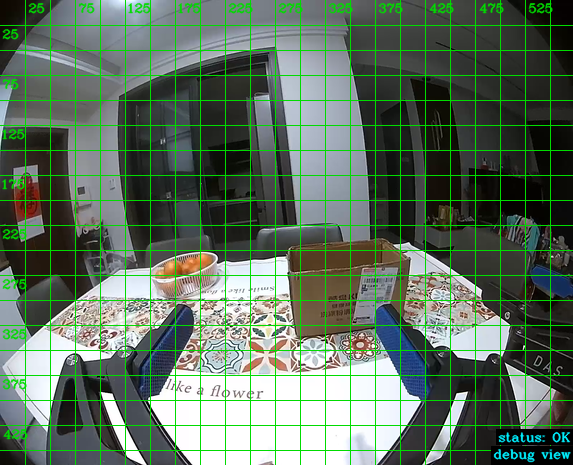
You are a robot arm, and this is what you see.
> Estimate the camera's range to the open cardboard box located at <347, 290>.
approximately 38.4 cm
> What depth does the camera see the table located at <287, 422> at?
approximately 23.6 cm
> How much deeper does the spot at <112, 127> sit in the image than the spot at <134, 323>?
approximately 93.0 cm
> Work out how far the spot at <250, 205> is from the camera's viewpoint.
approximately 335.5 cm
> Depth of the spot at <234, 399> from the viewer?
approximately 28.2 cm
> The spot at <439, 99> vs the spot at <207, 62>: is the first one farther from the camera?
yep
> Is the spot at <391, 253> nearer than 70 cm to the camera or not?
yep
